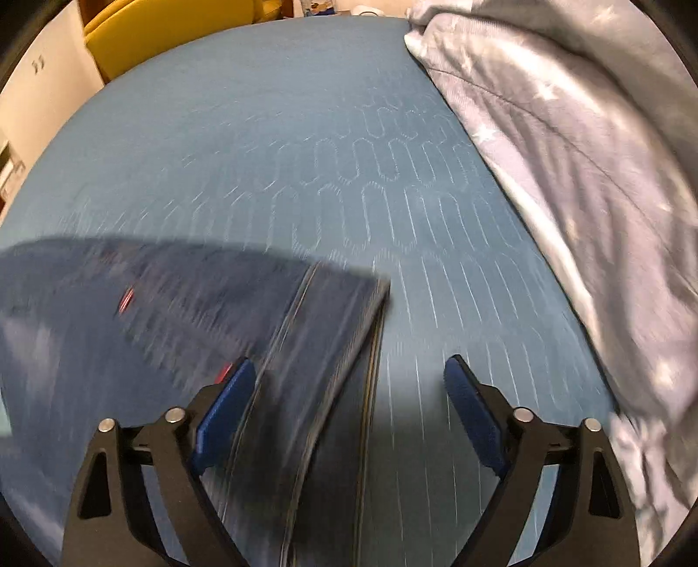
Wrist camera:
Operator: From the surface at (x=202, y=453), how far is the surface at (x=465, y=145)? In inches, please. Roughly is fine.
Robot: approx. 13 inches
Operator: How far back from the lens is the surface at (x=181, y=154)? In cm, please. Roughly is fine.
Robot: approx. 24 centimetres
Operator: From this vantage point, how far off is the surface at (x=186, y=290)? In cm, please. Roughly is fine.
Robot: approx. 15 centimetres
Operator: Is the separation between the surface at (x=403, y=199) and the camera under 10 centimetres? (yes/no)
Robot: no
